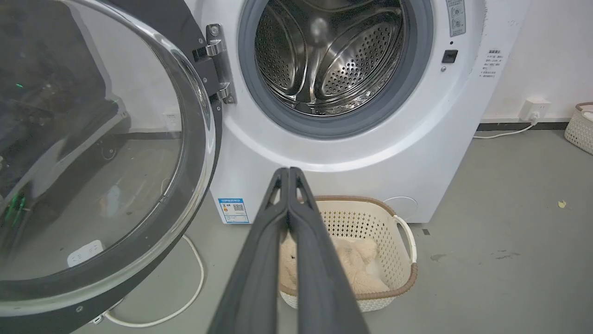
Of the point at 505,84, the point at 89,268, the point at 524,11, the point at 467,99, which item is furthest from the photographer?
the point at 505,84

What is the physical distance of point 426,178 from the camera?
0.539 metres

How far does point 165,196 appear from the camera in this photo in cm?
34.2

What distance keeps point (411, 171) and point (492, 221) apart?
0.400 meters

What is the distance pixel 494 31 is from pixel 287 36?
52.5 centimetres

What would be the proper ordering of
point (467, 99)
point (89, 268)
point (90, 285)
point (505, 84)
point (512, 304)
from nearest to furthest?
point (90, 285)
point (89, 268)
point (467, 99)
point (512, 304)
point (505, 84)

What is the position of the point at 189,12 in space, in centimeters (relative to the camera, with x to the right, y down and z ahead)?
(-14.8, -20.9, 31.0)

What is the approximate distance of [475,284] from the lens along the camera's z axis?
53.8 centimetres

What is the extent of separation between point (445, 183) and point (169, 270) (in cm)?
75.3

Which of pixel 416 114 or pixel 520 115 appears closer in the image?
pixel 416 114

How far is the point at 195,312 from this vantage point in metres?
0.522

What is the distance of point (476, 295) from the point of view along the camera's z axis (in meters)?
0.517

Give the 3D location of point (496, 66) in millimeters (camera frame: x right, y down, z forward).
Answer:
(350, -166, 376)

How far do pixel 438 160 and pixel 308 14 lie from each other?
0.535m

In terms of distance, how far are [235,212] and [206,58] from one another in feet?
1.372

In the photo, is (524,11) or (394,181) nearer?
(524,11)

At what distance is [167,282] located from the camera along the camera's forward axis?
1.912ft

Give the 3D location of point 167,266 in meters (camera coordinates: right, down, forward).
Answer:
(-0.349, 0.288, 0.616)

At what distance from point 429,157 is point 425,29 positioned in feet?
0.863

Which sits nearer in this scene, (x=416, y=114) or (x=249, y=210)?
(x=416, y=114)

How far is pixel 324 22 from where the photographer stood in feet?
2.192

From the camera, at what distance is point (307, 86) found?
794mm

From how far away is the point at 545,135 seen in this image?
99.3 cm
